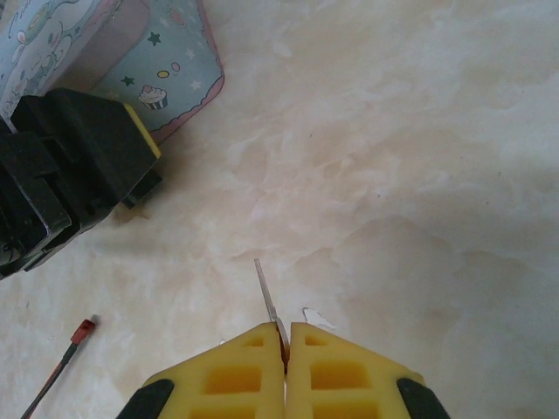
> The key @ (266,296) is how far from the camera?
~16.1 cm
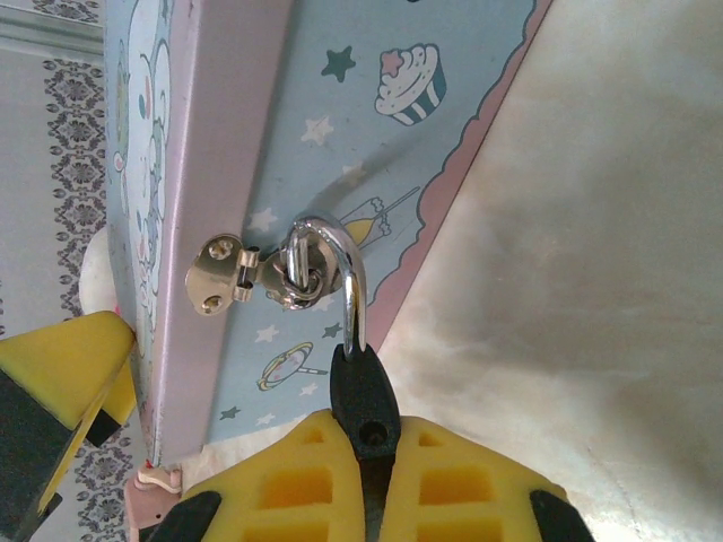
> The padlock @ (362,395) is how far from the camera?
~9.0 cm
